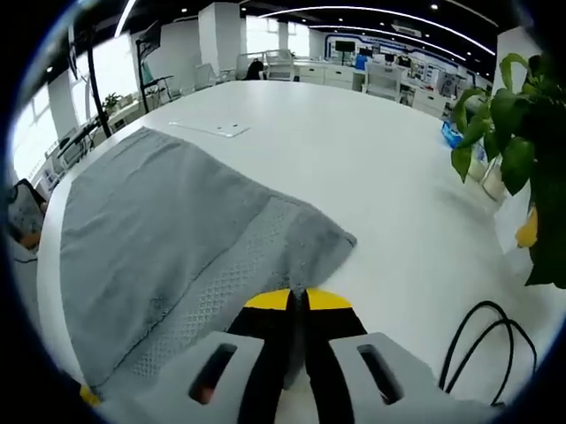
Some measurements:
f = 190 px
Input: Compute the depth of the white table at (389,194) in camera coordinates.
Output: 19.9 cm.
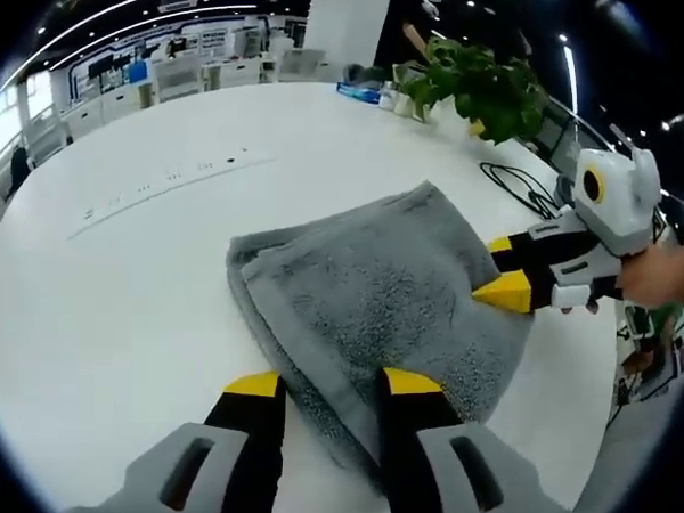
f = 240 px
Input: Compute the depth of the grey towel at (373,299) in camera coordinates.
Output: 13.0 cm.
